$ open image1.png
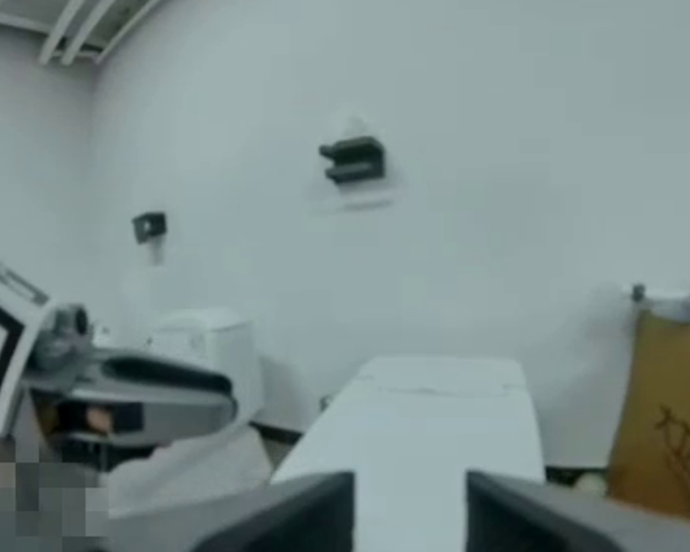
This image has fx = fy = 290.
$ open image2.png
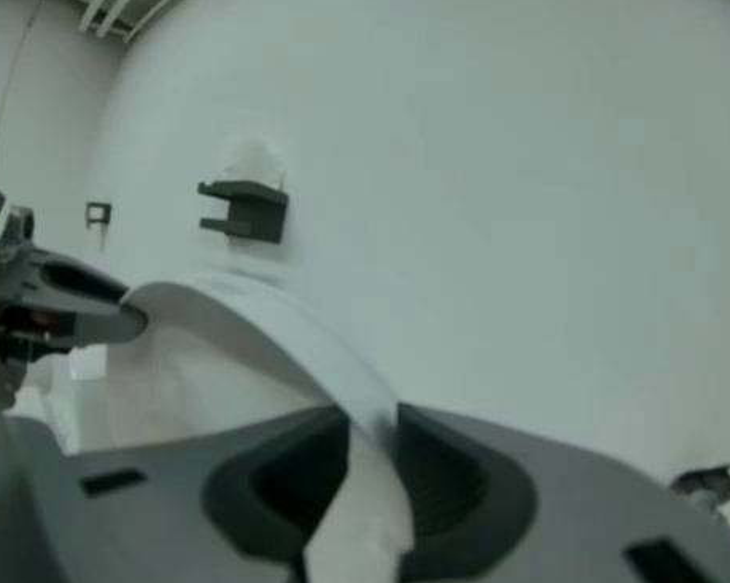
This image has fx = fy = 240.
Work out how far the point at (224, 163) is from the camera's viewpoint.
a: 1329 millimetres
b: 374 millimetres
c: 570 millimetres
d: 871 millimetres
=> b
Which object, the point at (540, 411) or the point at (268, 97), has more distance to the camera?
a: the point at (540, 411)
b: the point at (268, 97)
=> b
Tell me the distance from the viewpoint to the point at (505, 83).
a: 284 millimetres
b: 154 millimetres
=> a
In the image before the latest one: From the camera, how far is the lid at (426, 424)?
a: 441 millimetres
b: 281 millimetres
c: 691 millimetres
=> a
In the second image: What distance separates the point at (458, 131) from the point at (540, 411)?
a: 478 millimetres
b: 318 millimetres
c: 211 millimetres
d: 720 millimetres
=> a
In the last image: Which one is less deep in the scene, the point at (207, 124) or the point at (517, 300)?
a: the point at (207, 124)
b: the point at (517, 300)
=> b
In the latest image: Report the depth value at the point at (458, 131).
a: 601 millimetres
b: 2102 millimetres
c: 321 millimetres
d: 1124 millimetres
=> c
